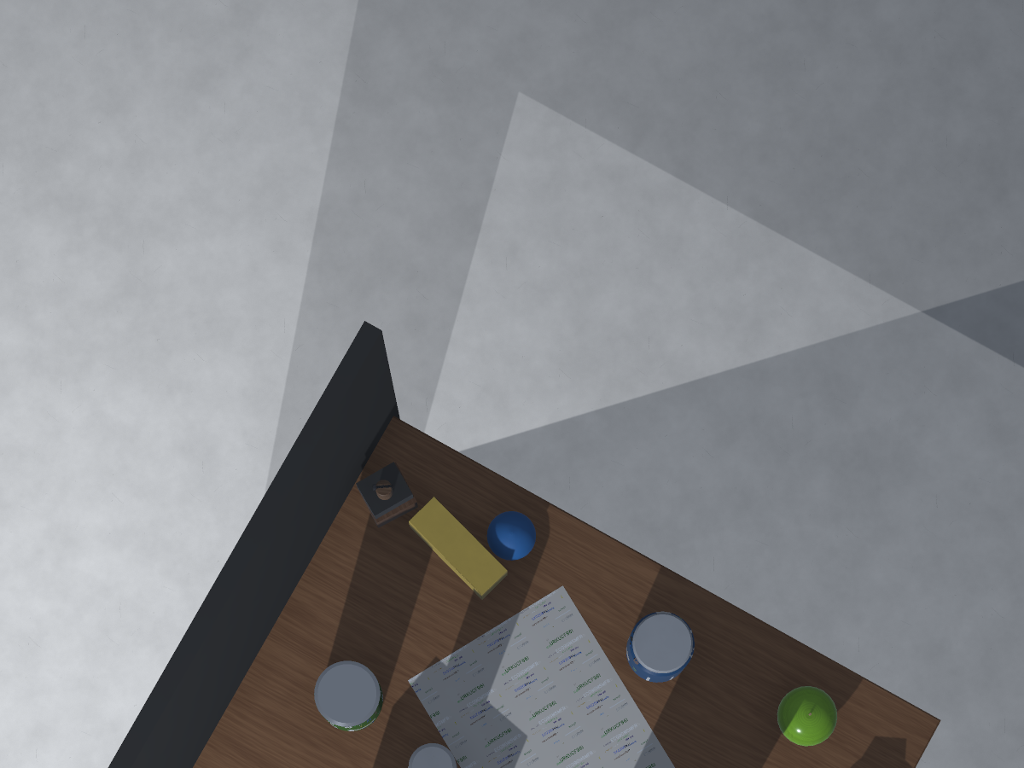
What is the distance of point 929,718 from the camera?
12.933 feet

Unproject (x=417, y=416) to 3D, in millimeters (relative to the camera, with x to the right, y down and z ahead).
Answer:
(-128, 45, 4652)

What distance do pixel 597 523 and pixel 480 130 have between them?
0.567 meters

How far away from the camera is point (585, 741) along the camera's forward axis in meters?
3.936

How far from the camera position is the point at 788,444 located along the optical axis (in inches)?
183.01

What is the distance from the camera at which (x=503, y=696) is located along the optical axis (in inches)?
155.27

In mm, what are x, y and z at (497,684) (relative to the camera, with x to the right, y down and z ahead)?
(-16, 347, 3946)

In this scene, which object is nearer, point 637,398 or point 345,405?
point 345,405

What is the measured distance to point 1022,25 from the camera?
473.7 centimetres

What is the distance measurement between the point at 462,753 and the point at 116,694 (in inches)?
32.03

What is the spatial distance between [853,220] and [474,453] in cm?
61.2

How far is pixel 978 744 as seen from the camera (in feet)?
15.054

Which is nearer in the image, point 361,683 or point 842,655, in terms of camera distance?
point 361,683

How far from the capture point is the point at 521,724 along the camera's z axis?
155.08 inches

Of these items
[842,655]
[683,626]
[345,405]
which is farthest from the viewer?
[842,655]

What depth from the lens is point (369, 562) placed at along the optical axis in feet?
13.014

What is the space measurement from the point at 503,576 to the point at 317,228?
915mm
